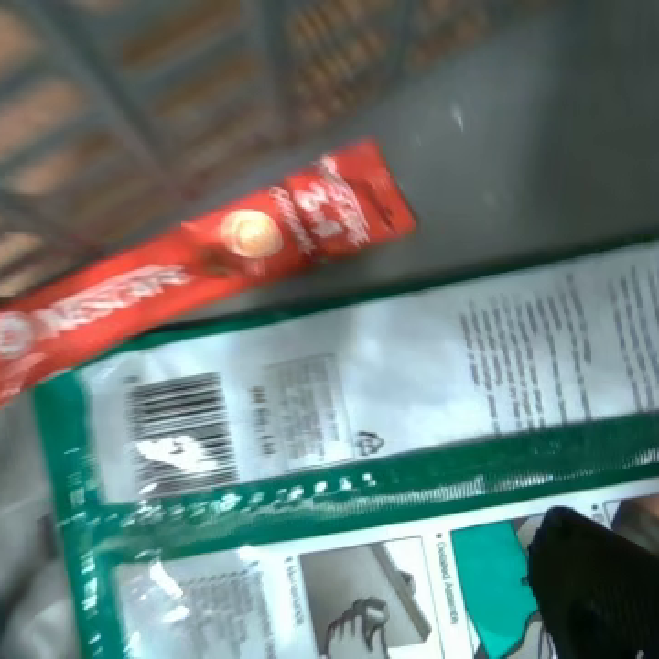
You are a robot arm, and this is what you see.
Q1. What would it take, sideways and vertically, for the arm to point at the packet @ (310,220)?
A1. 23 millimeters right, 17 millimeters up

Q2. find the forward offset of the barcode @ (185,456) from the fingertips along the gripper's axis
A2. 87 millimeters

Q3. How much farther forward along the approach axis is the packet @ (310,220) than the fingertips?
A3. 124 millimeters

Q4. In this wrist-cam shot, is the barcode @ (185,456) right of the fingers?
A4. nope

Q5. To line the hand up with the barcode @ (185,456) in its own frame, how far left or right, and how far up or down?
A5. 18 millimeters left, 52 millimeters down

